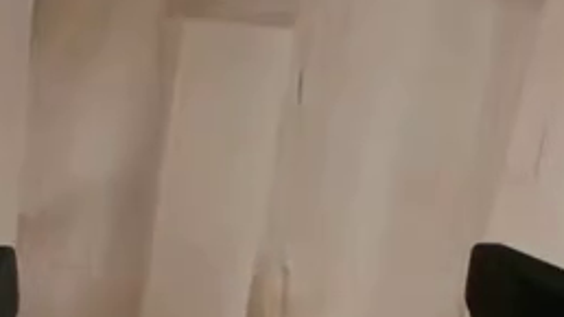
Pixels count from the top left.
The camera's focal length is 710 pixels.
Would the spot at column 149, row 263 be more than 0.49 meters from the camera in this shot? no
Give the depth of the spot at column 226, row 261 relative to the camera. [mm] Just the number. 274
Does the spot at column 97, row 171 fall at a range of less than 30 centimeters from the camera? yes
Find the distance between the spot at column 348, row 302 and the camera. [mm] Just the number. 293
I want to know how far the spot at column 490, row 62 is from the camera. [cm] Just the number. 27.6
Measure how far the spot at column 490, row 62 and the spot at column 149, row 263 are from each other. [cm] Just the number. 14.8
